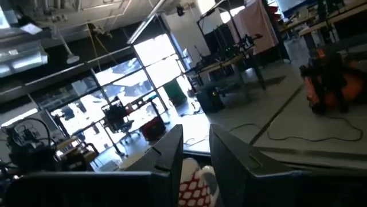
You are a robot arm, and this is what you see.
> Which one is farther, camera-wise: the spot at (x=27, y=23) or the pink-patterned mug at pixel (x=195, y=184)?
The spot at (x=27, y=23).
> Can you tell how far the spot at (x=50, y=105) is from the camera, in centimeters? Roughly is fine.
379 centimeters.
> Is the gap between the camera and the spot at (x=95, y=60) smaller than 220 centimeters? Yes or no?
No.
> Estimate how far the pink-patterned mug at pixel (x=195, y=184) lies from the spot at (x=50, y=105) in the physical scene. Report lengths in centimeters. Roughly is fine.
440 centimeters.
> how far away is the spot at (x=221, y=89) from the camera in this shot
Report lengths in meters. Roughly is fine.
3.47 meters.
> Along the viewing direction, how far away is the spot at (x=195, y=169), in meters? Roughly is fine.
0.35 meters.
